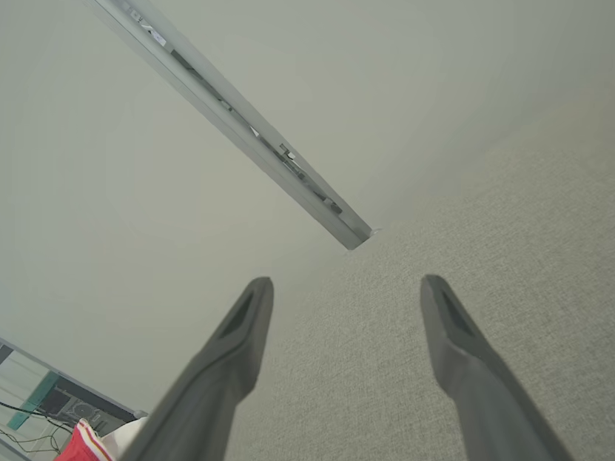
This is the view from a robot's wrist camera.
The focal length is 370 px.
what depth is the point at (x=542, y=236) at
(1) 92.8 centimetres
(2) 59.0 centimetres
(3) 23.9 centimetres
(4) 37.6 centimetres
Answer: 3
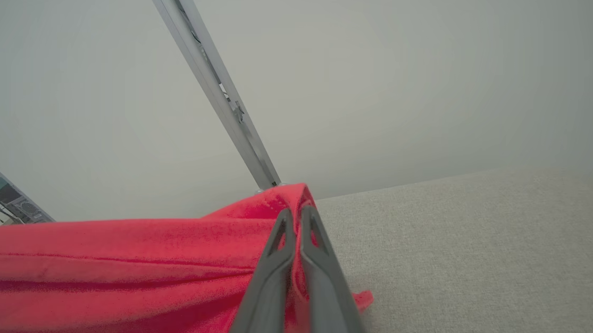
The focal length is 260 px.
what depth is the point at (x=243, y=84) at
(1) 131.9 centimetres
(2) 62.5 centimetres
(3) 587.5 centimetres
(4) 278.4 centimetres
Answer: 2
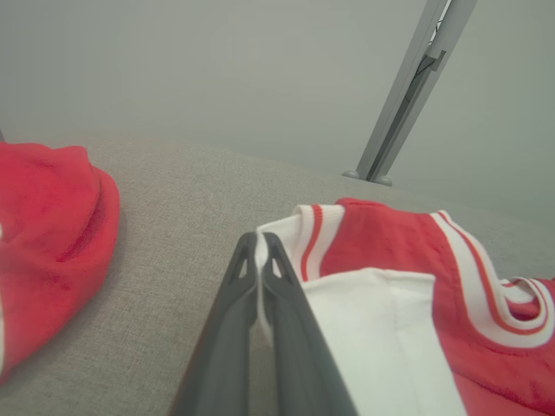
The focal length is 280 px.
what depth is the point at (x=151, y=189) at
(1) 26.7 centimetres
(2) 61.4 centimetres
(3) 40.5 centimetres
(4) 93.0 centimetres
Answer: 1
